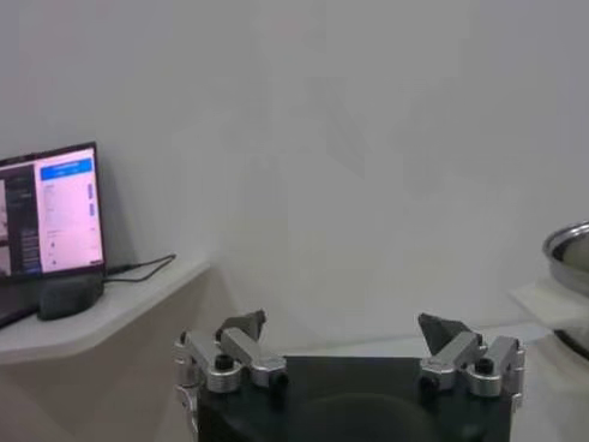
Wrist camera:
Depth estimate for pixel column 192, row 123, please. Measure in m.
0.738 m
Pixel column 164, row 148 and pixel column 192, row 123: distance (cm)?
7.2 cm
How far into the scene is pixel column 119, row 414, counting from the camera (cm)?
86.6 cm
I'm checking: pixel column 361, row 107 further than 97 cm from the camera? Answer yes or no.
no
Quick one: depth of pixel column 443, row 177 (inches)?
25.7 in
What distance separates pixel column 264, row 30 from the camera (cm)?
68.6 cm
